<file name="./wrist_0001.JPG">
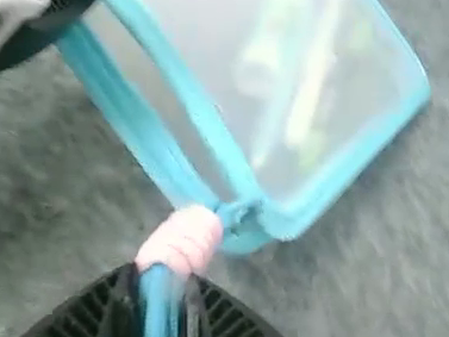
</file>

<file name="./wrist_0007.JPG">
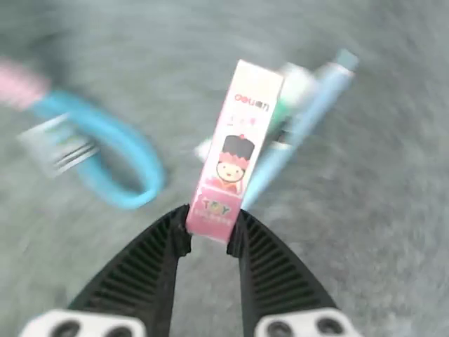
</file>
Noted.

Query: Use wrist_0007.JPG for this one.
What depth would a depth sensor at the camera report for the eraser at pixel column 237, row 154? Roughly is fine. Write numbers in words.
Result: Eleven centimetres.
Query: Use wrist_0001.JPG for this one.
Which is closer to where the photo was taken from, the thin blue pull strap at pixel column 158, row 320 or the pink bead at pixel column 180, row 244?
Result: The thin blue pull strap.
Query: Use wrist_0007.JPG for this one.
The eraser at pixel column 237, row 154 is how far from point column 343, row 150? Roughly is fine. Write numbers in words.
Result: Thirteen centimetres.
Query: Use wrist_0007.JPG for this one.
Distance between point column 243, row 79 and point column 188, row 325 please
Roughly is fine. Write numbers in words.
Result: Nineteen centimetres.
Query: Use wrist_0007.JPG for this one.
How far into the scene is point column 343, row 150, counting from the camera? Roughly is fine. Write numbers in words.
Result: Twenty-two centimetres.
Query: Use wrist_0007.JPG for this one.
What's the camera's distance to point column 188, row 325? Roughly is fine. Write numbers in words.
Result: Twenty-three centimetres.
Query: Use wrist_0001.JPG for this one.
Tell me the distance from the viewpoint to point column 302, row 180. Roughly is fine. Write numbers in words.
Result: Twenty-four centimetres.
